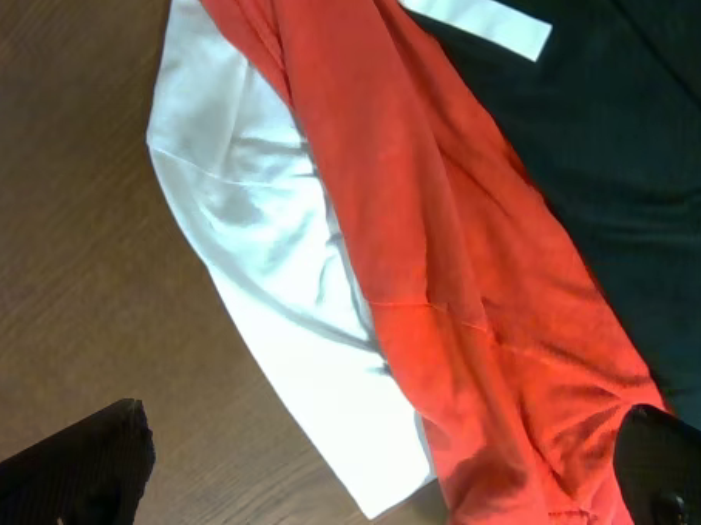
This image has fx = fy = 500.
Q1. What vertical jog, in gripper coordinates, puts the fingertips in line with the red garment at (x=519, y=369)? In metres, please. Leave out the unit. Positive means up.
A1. -0.074

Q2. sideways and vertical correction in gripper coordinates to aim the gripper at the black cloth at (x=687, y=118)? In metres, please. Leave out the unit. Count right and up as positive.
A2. +0.121, +0.035

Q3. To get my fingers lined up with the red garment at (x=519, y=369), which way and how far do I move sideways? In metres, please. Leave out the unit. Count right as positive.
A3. +0.061

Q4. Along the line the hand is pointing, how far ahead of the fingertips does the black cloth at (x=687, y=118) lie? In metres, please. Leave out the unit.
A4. 0.131

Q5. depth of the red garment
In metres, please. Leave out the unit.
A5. 0.227

